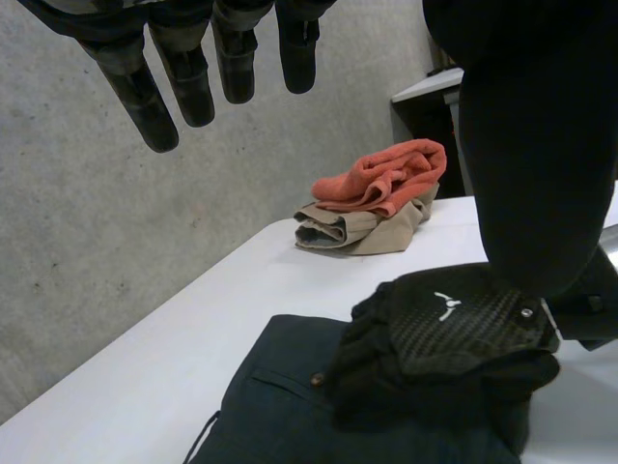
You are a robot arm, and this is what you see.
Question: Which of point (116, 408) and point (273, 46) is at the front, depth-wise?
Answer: Point (116, 408) is closest.

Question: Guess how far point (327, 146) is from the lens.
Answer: The depth is 127.2 cm.

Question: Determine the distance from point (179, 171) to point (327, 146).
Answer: They're about 59.5 cm apart.

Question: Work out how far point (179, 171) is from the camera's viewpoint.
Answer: Roughly 81.1 cm from the viewpoint.

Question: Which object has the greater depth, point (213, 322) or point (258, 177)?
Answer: Point (258, 177) is further.

